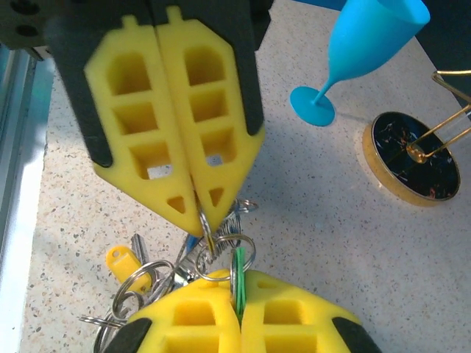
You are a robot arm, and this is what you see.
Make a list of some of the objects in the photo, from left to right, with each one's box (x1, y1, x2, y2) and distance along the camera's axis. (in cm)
1. yellow key: [106, 246, 152, 293]; 24.7 cm
2. black gold round stand: [363, 112, 460, 206]; 40.9 cm

